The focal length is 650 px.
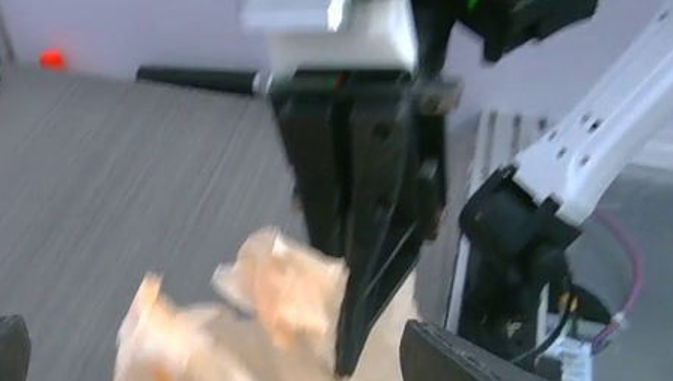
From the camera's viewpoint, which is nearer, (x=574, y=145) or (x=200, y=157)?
(x=574, y=145)

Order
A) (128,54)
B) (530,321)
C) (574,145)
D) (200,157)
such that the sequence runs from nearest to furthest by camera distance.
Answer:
(574,145) → (530,321) → (200,157) → (128,54)

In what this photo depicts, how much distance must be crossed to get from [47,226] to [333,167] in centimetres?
54.3

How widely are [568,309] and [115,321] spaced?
0.439 metres

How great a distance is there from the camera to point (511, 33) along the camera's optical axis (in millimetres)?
362

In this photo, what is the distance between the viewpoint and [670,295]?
687 mm

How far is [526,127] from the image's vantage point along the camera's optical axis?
34.46 inches

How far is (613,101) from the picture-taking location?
1.769ft

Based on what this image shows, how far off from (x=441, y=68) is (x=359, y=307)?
0.129m

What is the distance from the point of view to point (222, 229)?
0.718 metres

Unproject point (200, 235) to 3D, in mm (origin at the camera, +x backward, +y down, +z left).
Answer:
(-710, 50, 151)

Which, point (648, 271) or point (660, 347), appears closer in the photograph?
point (660, 347)

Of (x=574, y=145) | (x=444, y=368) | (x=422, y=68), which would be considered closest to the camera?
(x=444, y=368)

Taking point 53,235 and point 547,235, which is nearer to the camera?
point 547,235

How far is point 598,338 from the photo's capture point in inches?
25.22

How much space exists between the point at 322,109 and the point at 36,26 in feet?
2.746

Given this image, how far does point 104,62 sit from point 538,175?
67.6cm

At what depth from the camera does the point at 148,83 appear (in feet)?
3.026

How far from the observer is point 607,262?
71.6cm

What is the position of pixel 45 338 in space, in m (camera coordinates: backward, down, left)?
(-0.594, 0.144, 0.285)

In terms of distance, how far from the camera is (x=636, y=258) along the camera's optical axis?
72.3 cm

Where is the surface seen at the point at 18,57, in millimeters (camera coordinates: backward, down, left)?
(-981, -213, 501)

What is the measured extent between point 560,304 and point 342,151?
45.6 centimetres
